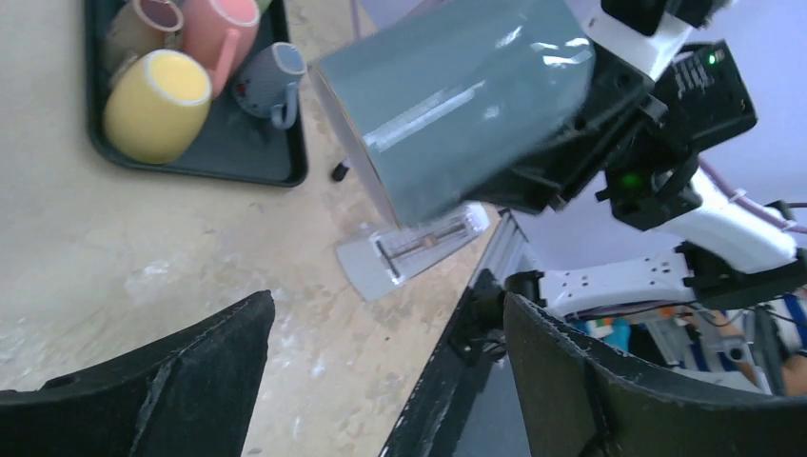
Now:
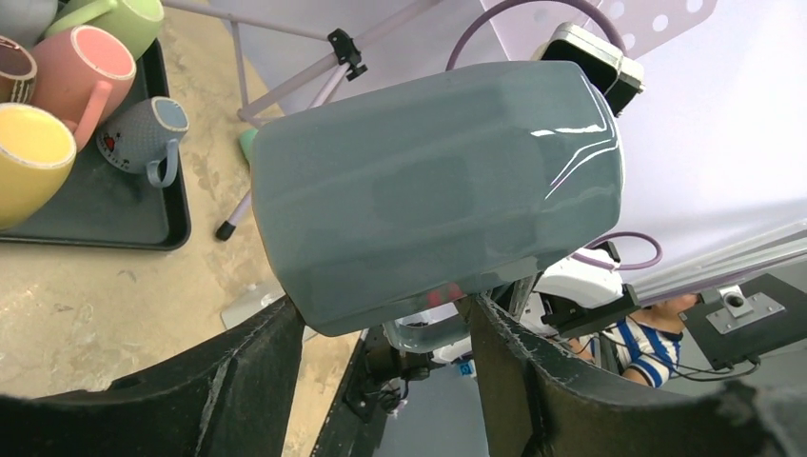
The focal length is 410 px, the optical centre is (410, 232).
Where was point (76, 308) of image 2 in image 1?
[218, 232]
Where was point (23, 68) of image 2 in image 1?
[172, 20]
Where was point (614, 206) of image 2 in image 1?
moved
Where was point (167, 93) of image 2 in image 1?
[288, 41]
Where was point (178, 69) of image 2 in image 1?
[300, 20]
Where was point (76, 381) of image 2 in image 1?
[219, 291]
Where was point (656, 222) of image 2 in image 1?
out of view
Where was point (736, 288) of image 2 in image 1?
out of view
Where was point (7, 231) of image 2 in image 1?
[168, 165]
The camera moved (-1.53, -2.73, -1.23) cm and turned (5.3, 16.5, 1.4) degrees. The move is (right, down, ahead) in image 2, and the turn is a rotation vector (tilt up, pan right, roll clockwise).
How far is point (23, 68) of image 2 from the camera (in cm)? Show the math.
Same point in image 1: (172, 20)
Lens distortion: small
With the camera's turn undone = (172, 20) rotated by (-5.3, -16.5, -1.4) degrees = (-12, 29)
Disparity in y = 29 - 68 = -39 px
Pixels from centre = 29 - 232 = -203 px
Depth = (focal length · move down - pixels from centre · move ahead) / disparity = (410 · (-2.73) - (-203) · (-1.23)) / (-39) = (-1119.3 - 249.69) / (-39) = -1368.99 / (-39) = 35.1 cm
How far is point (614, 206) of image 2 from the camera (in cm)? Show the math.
Same point in image 1: it moved, so can't triangulate
Depth ≈ 12.6 cm
